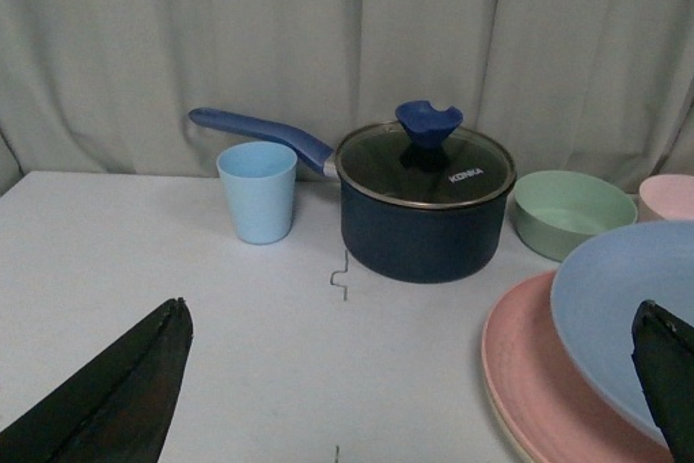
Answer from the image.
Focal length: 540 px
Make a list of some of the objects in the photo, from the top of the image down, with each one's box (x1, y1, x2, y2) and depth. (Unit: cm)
dark blue saucepan: [189, 100, 516, 282]; 49.8 cm
light blue cup: [216, 141, 297, 244]; 49.3 cm
green bowl: [512, 170, 637, 261]; 60.1 cm

